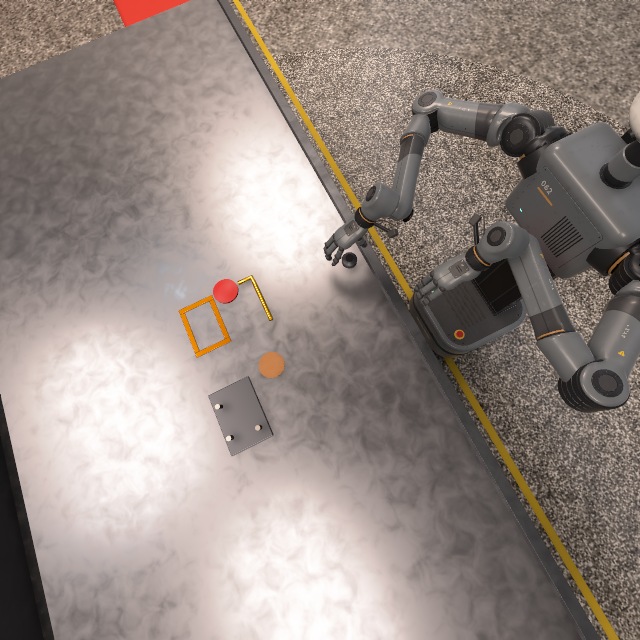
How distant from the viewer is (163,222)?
1259 mm

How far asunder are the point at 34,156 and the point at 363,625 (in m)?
1.983

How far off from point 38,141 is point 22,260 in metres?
0.524

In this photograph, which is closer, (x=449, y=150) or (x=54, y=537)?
(x=54, y=537)

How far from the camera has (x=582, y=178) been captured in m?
0.756

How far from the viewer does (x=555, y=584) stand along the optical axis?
88.8cm

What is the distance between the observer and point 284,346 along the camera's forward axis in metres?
1.117

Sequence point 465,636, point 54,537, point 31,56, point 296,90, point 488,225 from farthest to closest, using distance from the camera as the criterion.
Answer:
point 31,56 → point 296,90 → point 488,225 → point 54,537 → point 465,636

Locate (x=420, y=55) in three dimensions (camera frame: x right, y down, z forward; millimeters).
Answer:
(703, -1849, 2399)

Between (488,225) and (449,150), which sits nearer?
(488,225)

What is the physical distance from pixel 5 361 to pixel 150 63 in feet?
4.301

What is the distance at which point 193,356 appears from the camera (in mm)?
1126

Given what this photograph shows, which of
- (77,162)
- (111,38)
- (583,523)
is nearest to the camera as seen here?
(77,162)

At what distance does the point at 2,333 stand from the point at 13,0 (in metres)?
3.374

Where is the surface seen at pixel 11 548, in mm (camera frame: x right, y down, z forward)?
(-1375, 1018, 1529)

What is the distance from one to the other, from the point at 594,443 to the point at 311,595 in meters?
1.607

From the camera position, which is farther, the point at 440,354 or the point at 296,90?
the point at 296,90

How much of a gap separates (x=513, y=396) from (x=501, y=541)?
101.7 centimetres

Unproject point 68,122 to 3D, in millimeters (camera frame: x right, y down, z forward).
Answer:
(-1028, -807, 1403)

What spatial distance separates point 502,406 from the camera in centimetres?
178.8

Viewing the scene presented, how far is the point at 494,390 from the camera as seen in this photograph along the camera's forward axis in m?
1.810

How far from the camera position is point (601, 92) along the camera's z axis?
88.10 inches

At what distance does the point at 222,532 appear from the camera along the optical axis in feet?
3.248
